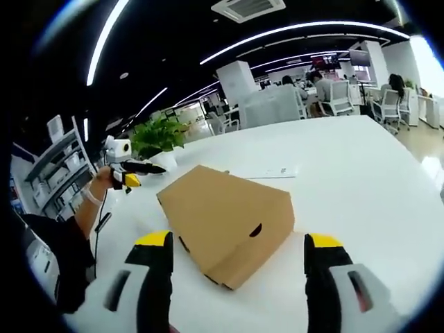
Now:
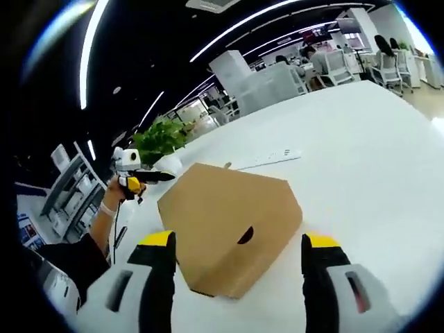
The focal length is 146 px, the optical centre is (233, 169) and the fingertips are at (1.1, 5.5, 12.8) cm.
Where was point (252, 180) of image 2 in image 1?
[255, 188]
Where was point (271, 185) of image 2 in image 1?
[274, 195]
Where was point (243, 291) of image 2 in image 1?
[237, 285]
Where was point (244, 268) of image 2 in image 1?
[243, 263]
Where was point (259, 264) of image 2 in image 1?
[256, 261]
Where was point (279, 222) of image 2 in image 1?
[278, 226]
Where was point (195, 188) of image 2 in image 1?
[201, 188]
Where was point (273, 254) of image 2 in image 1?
[268, 254]
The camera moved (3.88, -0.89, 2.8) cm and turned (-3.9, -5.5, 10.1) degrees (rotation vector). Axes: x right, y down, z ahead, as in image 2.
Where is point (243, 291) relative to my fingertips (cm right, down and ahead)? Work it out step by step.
In image 1: (237, 285)
Lens distortion: too large to triangulate
Estimated depth ≈ 14.3 cm
Right of the camera ≈ 1.3 cm
Down from the camera ≈ 16.3 cm
From the fingertips = (right, down, depth) - fingertips = (1.3, 16.3, 14.3) - (1.1, 5.5, 12.8) = (0.2, 10.8, 1.5) cm
Is that point where the fingertips would close? no
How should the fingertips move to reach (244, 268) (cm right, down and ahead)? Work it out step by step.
In image 1: (243, 263)
Lens distortion: too large to triangulate
Estimated depth ≈ 13.4 cm
Right of the camera ≈ 1.2 cm
Down from the camera ≈ 10.9 cm
From the fingertips = (right, down, depth) - fingertips = (1.2, 10.9, 13.4) - (1.1, 5.5, 12.8) = (0.1, 5.4, 0.6) cm
Is that point where the fingertips would close? no
